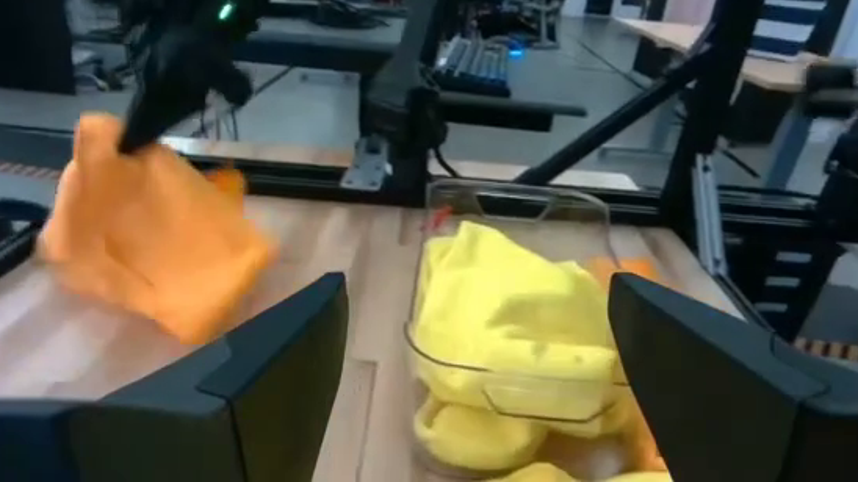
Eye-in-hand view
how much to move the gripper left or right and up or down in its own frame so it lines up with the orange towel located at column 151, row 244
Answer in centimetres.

Shift 24.0 centimetres to the left and 11.4 centimetres down.

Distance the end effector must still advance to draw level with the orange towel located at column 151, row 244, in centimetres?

Around 27.4 centimetres to go.

